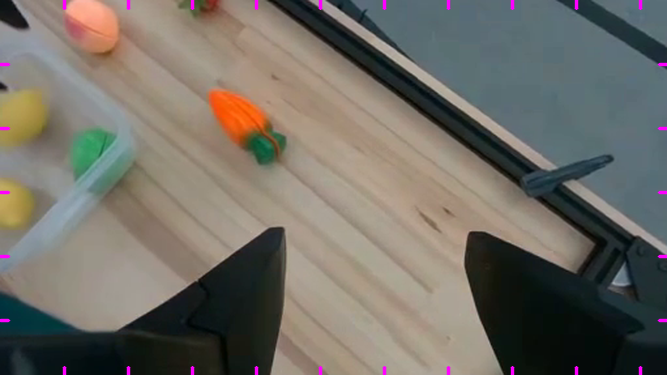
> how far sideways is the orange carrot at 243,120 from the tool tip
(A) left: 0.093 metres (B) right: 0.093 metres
A
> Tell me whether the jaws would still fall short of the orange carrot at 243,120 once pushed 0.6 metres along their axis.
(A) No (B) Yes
A
